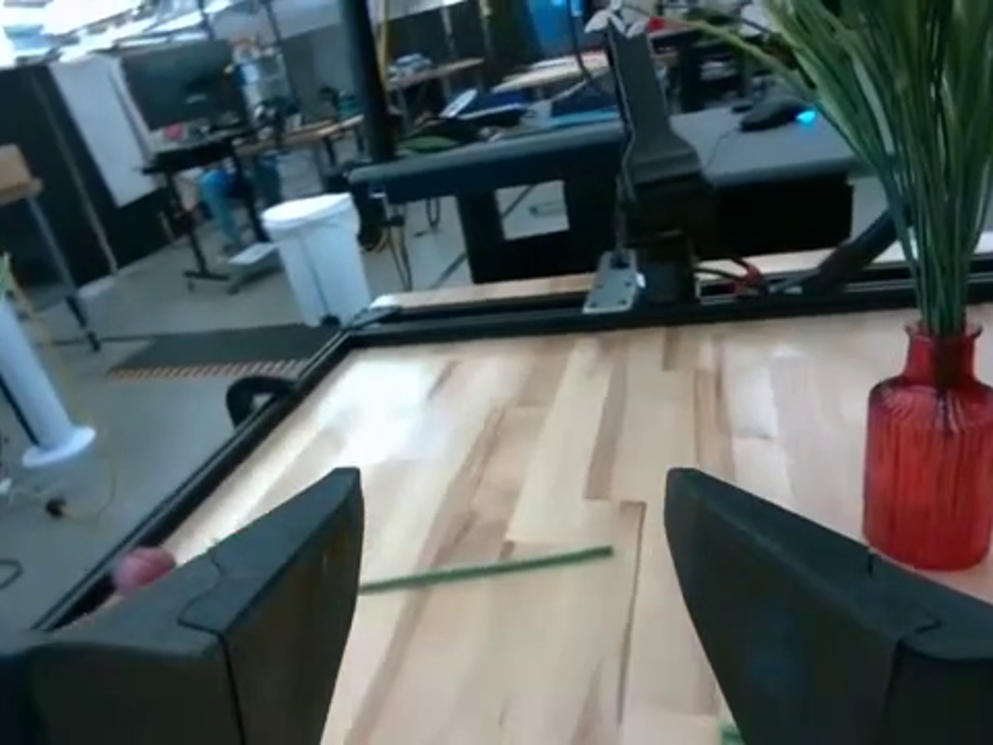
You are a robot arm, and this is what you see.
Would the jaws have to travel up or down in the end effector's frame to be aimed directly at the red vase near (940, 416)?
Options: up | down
down
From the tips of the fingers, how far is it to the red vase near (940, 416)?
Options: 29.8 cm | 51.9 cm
29.8 cm
